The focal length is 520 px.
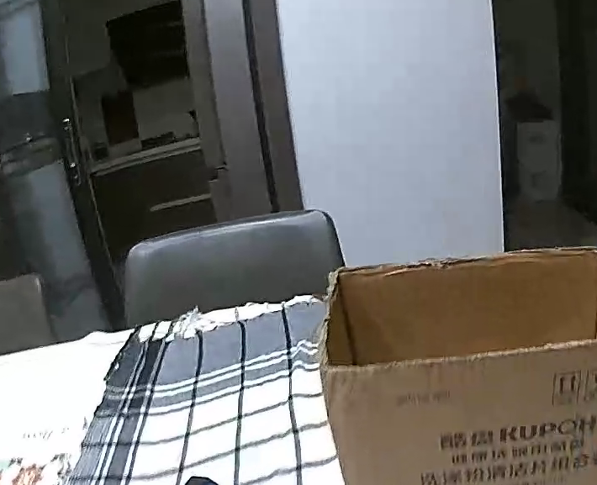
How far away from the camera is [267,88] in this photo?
141.1 cm

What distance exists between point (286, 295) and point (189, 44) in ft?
3.827

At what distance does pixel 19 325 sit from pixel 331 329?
28.49 inches

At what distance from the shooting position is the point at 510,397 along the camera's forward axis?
27.1cm

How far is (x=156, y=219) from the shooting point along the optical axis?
3.500 metres

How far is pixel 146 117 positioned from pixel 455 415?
3.839m

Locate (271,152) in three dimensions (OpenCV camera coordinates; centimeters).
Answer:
(-8.4, -25.7, 146.9)

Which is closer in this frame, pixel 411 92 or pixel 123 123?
pixel 411 92

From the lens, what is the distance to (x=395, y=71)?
137.5 centimetres

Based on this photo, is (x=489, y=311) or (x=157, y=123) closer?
(x=489, y=311)

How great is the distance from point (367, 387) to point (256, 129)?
1.324 m

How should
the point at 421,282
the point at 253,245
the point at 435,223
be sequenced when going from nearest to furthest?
the point at 421,282 < the point at 253,245 < the point at 435,223

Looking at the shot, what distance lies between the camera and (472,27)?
131.9cm

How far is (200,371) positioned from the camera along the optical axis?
0.619 metres

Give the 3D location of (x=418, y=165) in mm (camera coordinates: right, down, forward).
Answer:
(336, -228, 1457)

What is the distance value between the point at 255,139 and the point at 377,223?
44.9 centimetres

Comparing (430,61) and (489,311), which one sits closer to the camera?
(489,311)

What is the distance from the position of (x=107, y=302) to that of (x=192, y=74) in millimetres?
814

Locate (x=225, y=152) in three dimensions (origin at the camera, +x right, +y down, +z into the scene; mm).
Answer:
(-246, -298, 1687)

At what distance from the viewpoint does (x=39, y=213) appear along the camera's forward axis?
64.95 inches

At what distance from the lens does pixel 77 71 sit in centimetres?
346.2

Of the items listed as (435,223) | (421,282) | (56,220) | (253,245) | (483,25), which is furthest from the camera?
(56,220)

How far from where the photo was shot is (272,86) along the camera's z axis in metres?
1.406
